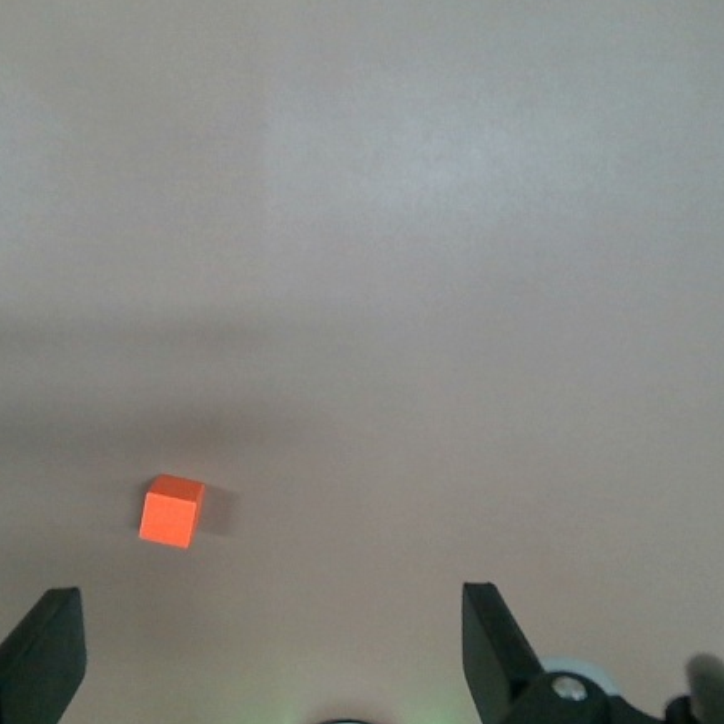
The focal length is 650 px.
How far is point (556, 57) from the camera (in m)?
0.58
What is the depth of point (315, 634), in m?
0.70
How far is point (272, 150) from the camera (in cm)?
59.8
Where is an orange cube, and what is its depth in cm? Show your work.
Position in the image: (168, 520)
Edges: (164, 544), (178, 479)
Size in the image = √((178 − 164)² + (544 − 479)²) = 66 px
Physical size ≈ 6.4 cm
Distance from the camera = focal length × physical size ÷ size in the image = 650 × 6.4 ÷ 66 = 63.0 cm
